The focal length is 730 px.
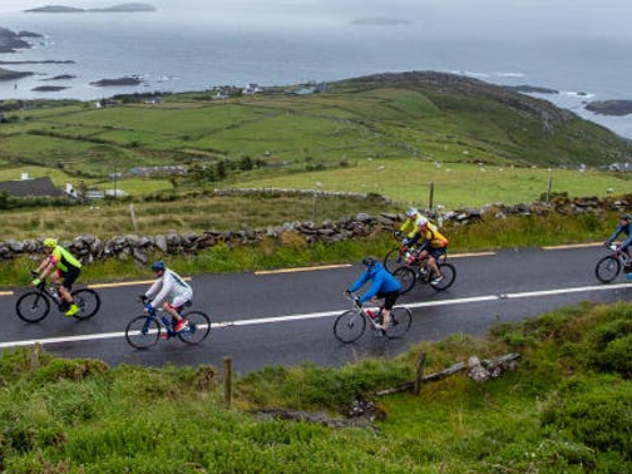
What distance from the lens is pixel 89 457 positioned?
21.1 feet

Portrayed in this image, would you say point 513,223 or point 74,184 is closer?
point 513,223

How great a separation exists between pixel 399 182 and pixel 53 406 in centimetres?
3475

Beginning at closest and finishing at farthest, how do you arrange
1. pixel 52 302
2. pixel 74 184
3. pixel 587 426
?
pixel 587 426 → pixel 52 302 → pixel 74 184

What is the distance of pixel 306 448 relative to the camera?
7.07 metres

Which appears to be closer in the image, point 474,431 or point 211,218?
point 474,431

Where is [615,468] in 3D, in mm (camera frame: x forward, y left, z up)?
(8033, -2785, -2225)

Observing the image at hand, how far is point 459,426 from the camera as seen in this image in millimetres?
10829

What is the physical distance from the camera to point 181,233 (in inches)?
745

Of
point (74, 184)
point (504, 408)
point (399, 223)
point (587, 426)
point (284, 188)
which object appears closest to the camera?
point (587, 426)

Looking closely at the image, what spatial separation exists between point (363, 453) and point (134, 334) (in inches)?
289

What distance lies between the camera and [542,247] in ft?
71.4

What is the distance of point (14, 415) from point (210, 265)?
404 inches

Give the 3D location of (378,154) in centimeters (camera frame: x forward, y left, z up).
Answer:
(7290, -553, 802)

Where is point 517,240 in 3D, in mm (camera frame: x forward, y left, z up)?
(22091, -5379, -37)

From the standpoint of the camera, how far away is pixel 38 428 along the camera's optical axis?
23.6 ft

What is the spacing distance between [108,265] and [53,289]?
2801 millimetres

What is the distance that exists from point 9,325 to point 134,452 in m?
8.33

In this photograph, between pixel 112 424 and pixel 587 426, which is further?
pixel 587 426

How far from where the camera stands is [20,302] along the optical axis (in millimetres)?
13972

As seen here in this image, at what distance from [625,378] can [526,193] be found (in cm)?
2502

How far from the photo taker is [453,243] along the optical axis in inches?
841

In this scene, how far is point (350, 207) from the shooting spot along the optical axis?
31.5 m
